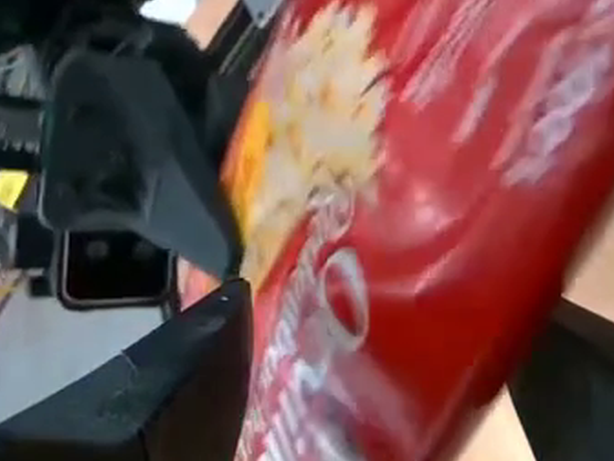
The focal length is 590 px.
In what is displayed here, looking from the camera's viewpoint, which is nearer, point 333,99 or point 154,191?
point 333,99

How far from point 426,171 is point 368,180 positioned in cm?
1.2

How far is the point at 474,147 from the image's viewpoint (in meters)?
0.079

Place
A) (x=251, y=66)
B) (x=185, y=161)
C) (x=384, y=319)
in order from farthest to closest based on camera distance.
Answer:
1. (x=251, y=66)
2. (x=185, y=161)
3. (x=384, y=319)

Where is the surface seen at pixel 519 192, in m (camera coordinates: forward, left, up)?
(0.074, -0.027, 0.005)

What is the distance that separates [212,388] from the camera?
0.079 meters

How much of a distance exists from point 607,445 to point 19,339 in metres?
3.637

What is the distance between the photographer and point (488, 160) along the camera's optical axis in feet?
0.254

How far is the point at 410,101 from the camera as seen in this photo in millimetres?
90

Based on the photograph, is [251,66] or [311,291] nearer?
[311,291]

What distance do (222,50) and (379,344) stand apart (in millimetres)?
642

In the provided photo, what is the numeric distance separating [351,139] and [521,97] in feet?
0.106

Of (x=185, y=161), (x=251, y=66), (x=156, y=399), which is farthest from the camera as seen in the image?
(x=251, y=66)

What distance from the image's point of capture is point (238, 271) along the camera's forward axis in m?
0.141

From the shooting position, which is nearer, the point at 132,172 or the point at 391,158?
the point at 391,158

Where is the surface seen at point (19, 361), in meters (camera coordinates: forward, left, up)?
(3.243, 1.532, -0.695)

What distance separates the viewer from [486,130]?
3.07 inches

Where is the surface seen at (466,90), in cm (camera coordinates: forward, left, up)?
(8.1, -2.2, 2.0)

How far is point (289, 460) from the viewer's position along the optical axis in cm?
10.6

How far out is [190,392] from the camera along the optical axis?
7.1 cm

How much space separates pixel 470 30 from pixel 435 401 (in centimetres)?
5.2

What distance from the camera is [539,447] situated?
0.307 ft

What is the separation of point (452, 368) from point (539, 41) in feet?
0.147
